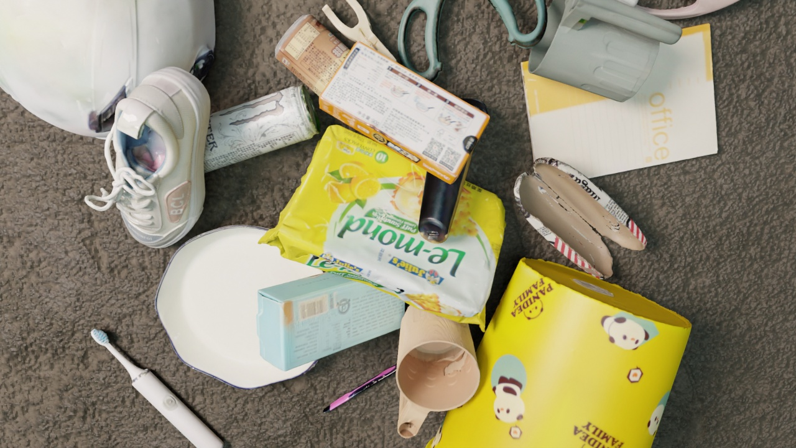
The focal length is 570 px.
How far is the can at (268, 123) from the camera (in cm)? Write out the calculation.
Edges: (206, 144), (314, 108)
Actual size across the line of sight ≈ 12.3 cm
Size in pixels = sqrt((314 - 206)^2 + (144 - 108)^2) = 114 px
Distance = focal length * actual size / size in pixels = 570 * 12.3 / 114 = 61.5 cm
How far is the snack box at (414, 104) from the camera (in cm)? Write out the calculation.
Edges: (335, 72), (472, 151)
Actual size across the line of sight ≈ 15.4 cm
Size in pixels = sqrt((472 - 335)^2 + (151 - 72)^2) = 158 px
Distance = focal length * actual size / size in pixels = 570 * 15.4 / 158 = 55.6 cm
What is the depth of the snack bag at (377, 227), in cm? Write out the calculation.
Edges: (266, 231), (485, 329)
Actual size across the line of sight ≈ 25.6 cm
Size in pixels = sqrt((485 - 266)^2 + (329 - 231)^2) = 240 px
Distance = focal length * actual size / size in pixels = 570 * 25.6 / 240 = 60.8 cm
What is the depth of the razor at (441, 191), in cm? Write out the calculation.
Edges: (471, 99), (427, 240)
Actual size across the line of sight ≈ 15.5 cm
Size in pixels = sqrt((471 - 427)^2 + (240 - 99)^2) = 148 px
Distance = focal length * actual size / size in pixels = 570 * 15.5 / 148 = 59.7 cm
